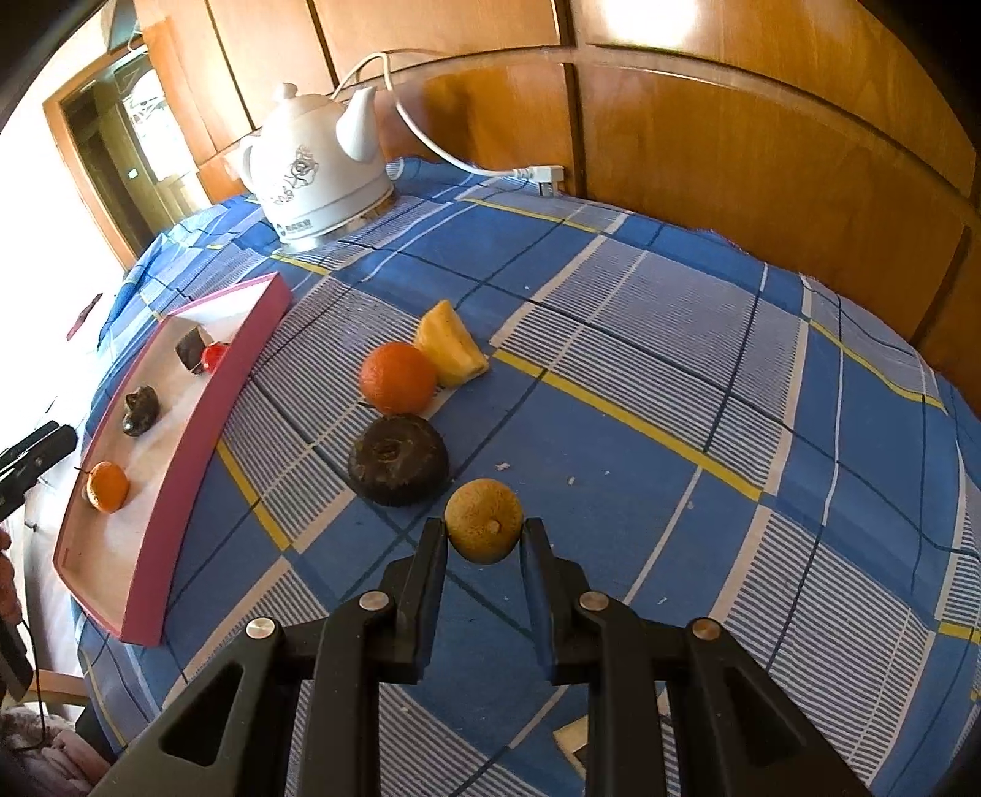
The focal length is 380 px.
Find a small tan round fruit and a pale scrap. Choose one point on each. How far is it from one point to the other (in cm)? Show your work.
Small tan round fruit: at (483, 520), depth ≈ 11.2 cm
Pale scrap: at (574, 733), depth ≈ 9.3 cm
Difference in the image plane ≈ 8.0 cm
Depth difference = 11.2 − 9.3 = 1.9 cm
Straight-line distance = √(difference in the image plane² + depth difference²) = √(8.0² + 1.9²) = 8.2 cm
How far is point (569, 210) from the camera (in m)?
0.296
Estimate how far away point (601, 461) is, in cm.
16.8
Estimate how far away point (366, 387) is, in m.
0.177
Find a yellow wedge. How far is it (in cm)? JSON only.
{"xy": [449, 344], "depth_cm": 19.1}
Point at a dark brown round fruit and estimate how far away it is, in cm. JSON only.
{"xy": [397, 460], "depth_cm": 15.9}
